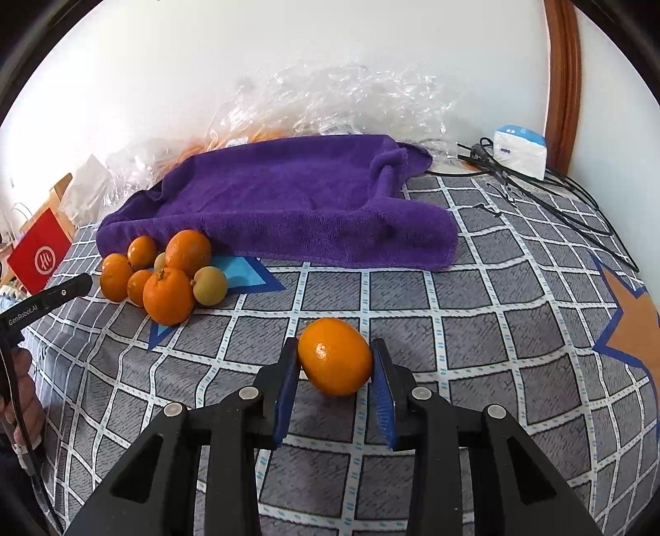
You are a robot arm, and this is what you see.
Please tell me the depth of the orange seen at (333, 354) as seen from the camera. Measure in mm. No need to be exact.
I'd estimate 97 millimetres.
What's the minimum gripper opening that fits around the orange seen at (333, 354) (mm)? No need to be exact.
34 millimetres or so.
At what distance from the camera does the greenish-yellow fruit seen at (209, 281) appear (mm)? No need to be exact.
Looks like 158 millimetres.
